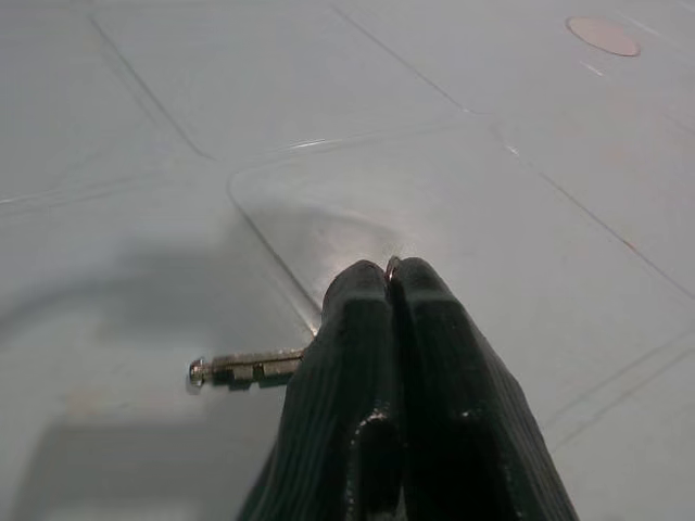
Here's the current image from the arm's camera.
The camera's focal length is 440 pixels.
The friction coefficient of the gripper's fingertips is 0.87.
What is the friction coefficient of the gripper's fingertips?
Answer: The friction coefficient of the gripper's fingertips is 0.87.
Which lies at a shorter distance from the camera: the spot at (262, 136) or the spot at (178, 460)? Answer in JSON.
Answer: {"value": "spot at (178, 460)"}
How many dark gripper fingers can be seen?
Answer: Two dark gripper fingers can be seen.
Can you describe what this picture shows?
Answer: Dark, ridged gripper fingers reach over a pale grey surface marked with lines, with a small notched metal object sticking out to their left and a pinkish oval spot in the upper right.
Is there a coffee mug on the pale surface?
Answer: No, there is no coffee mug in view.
